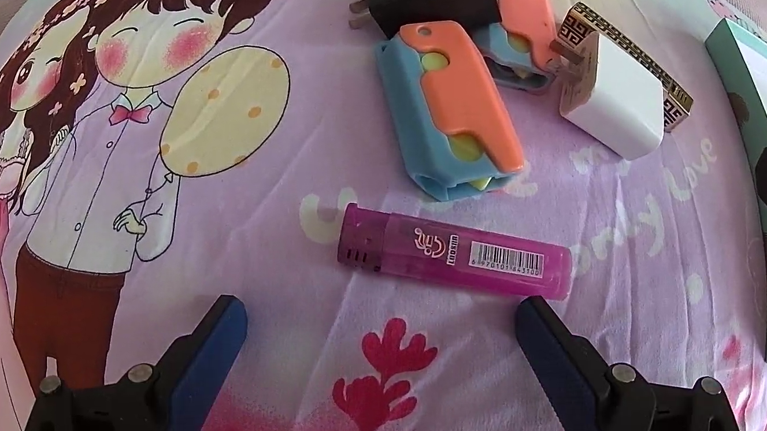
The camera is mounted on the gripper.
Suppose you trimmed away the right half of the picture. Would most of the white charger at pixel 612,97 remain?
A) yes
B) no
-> B
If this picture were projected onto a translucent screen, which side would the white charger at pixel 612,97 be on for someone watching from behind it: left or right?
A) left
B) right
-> A
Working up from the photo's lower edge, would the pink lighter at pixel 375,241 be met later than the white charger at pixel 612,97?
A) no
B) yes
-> A
